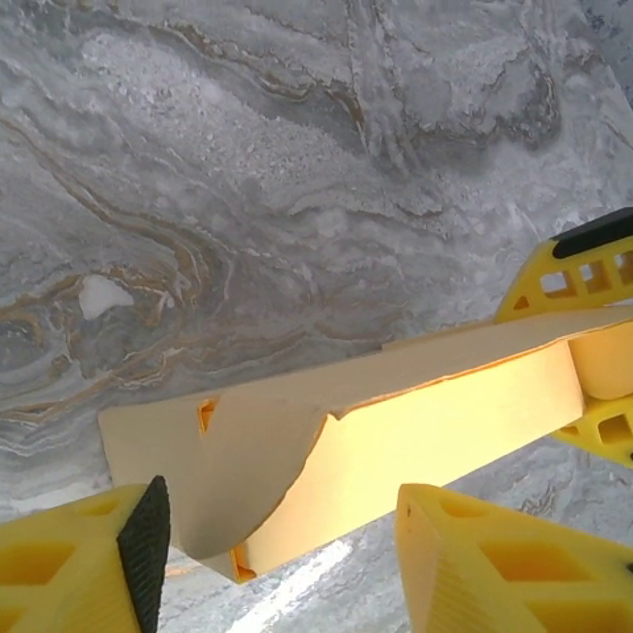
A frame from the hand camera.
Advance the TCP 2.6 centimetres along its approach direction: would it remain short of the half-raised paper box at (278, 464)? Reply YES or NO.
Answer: NO
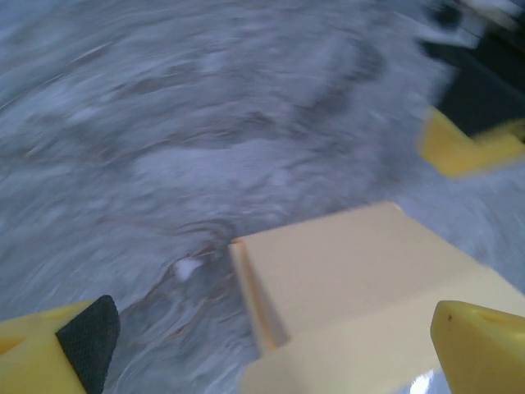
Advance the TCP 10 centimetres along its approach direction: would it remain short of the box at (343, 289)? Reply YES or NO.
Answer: NO
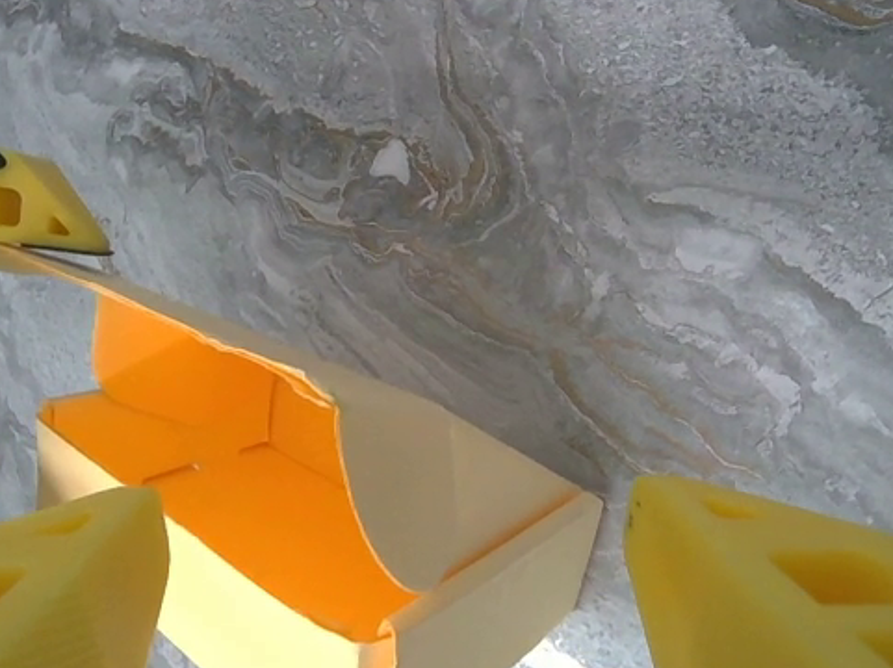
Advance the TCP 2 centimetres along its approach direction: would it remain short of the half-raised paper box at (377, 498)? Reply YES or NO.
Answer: YES
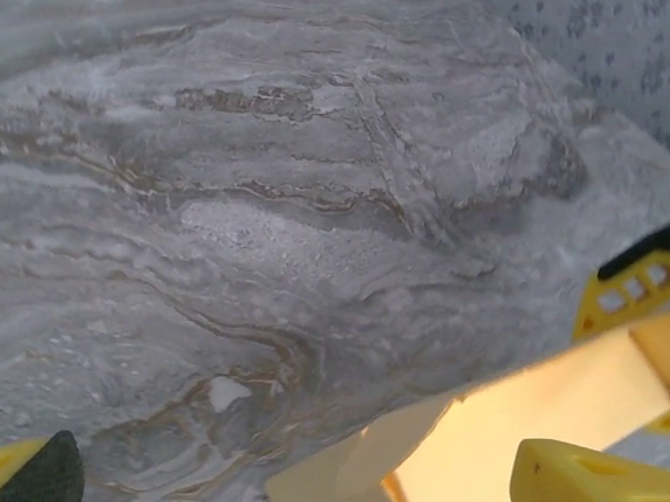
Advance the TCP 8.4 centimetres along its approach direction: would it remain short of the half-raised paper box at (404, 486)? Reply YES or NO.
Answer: NO
